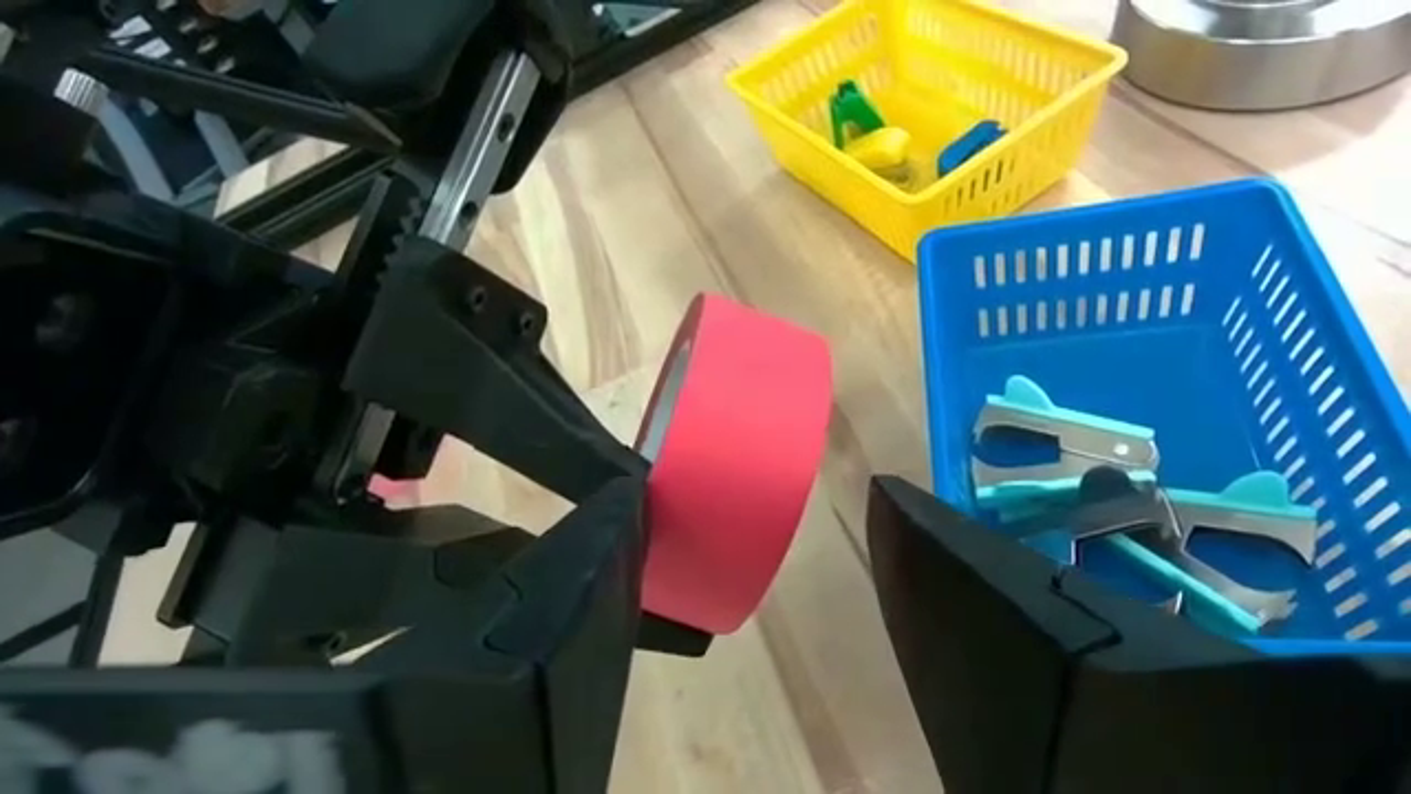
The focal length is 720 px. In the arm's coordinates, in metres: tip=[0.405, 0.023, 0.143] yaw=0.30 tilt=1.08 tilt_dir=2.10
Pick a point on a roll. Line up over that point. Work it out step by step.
Roll: pixel (739, 466)
Spot straight below the gripper: (770, 516)
Error right in the picture ≈ -0.003 m
Error up in the picture ≈ 0.006 m
Picture right, in the arm's axes = (cos(yaw), sin(yaw)) = (cos(0.30), sin(0.30)) = (0.955, 0.296)
Picture up, in the arm's axes = (-sin(yaw), cos(yaw)) = (-0.296, 0.955)
Move = error right × picture right + error up × picture up = -0.003 × (0.955, 0.296) + 0.006 × (-0.296, 0.955) = (-0.005, 0.005) m
Goal = tip + move = (0.405, 0.023) + (-0.005, 0.005) = (0.400, 0.028) m
Length of the move = √((-0.005)² + 0.005²) = 0.007 m
Lined up before the move (within 0.02 m)? 0.007 < 0.02, so yes
